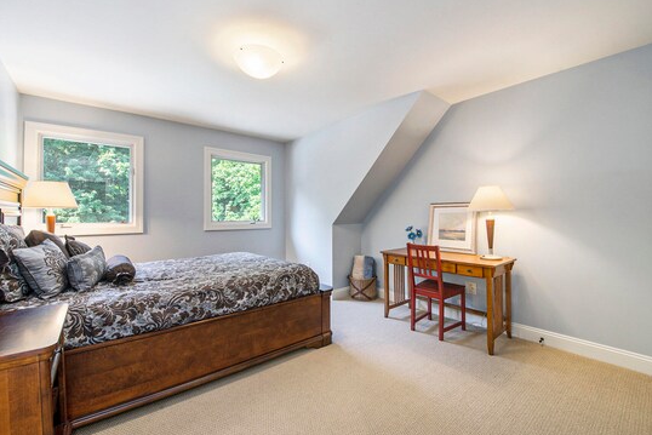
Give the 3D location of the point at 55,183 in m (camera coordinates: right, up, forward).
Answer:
(-2.46, 0.31, 2.79)

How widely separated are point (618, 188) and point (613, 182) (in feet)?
0.19

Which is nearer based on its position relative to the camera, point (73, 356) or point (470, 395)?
point (73, 356)

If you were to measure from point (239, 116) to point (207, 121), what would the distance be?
0.48 meters

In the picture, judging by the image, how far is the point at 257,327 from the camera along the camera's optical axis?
7.64 ft

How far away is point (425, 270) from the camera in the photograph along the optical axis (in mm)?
3020

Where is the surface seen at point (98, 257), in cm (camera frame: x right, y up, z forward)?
(-161, -28, 219)

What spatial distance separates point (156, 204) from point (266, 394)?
9.23 ft

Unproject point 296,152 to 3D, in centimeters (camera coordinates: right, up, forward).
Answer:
(-47, 103, 483)

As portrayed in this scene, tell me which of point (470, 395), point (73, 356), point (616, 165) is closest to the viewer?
point (73, 356)

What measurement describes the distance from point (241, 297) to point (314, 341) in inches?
32.8

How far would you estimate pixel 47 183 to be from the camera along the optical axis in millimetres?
2768

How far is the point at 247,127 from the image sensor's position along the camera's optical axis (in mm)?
4233

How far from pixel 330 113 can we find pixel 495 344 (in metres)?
2.97

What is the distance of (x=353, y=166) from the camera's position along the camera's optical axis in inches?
152

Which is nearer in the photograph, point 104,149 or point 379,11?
point 379,11

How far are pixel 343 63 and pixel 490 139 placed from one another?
1.71 metres

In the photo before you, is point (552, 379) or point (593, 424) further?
point (552, 379)

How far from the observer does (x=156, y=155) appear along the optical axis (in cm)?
382

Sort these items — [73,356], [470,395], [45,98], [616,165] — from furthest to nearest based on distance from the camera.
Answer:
1. [45,98]
2. [616,165]
3. [470,395]
4. [73,356]

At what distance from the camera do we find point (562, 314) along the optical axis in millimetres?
2649

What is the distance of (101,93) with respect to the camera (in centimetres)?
307

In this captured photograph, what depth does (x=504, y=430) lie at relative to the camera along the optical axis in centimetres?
169
